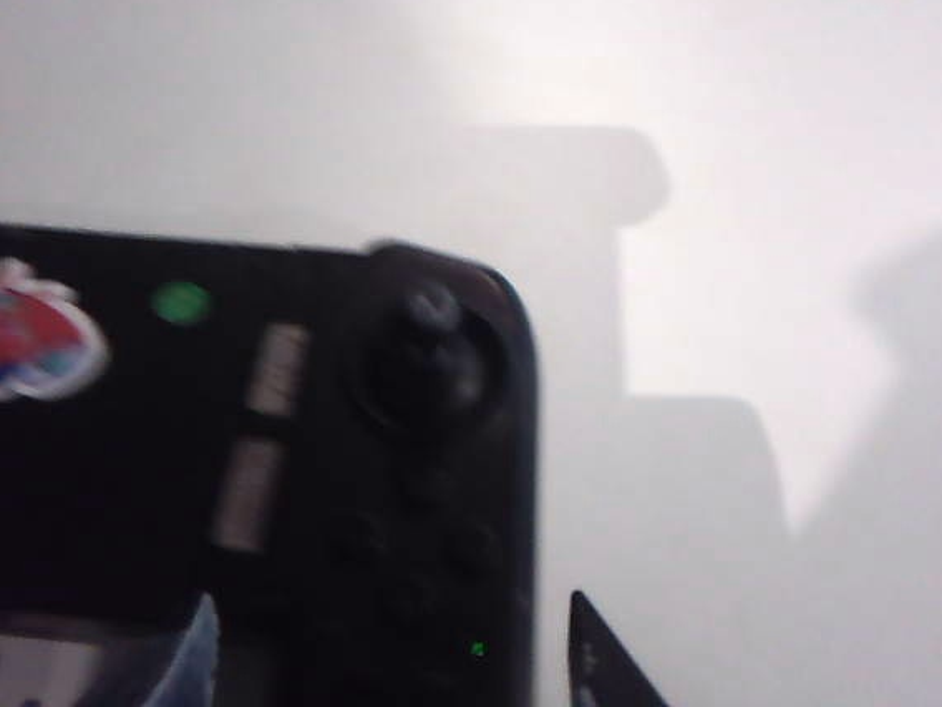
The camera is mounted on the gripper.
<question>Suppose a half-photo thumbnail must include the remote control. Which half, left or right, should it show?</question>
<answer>left</answer>
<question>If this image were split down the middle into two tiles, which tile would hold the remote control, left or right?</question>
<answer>left</answer>
